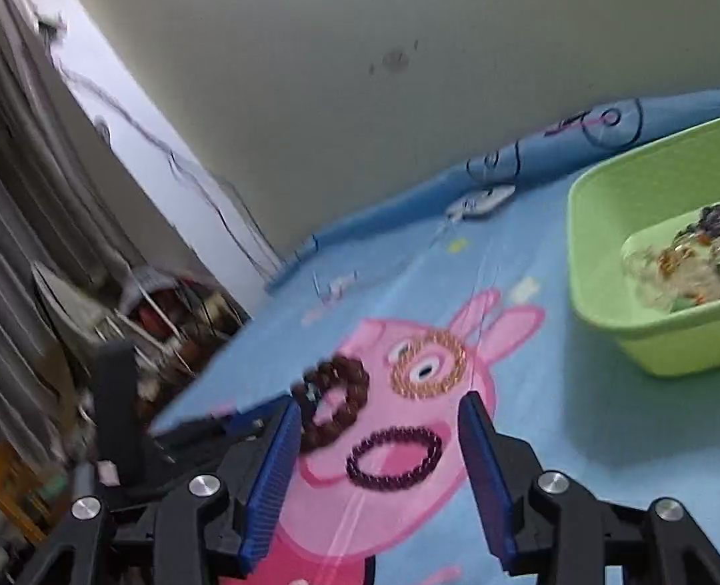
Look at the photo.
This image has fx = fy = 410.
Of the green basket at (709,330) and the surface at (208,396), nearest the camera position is the green basket at (709,330).
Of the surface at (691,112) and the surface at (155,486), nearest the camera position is the surface at (155,486).
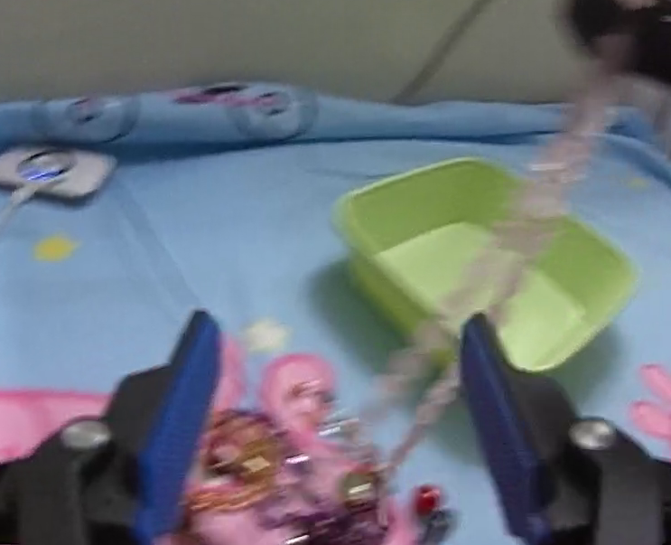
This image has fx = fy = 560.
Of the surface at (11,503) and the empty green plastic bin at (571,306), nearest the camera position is the surface at (11,503).
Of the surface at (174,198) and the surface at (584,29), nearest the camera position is the surface at (584,29).
